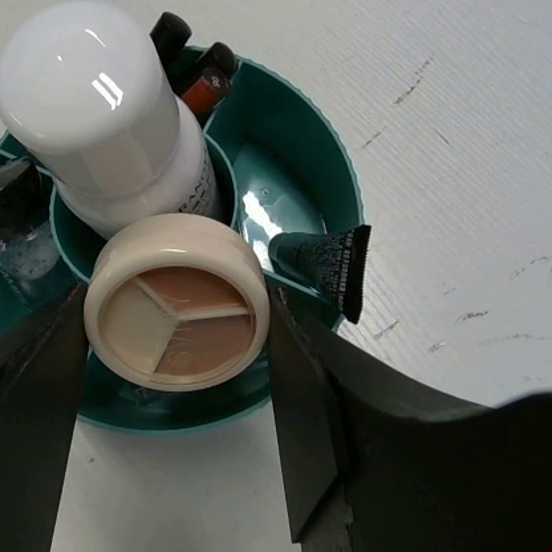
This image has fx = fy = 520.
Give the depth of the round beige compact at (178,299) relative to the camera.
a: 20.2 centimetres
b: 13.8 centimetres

b

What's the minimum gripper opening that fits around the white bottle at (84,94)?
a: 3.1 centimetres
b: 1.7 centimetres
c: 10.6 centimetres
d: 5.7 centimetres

a

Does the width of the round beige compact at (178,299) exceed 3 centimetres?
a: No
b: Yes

b

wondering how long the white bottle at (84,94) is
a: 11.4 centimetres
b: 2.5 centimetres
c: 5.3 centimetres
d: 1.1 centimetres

c

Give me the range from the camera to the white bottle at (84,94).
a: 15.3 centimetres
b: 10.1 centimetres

b

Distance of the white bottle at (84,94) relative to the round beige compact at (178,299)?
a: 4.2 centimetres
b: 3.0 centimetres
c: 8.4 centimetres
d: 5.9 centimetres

d

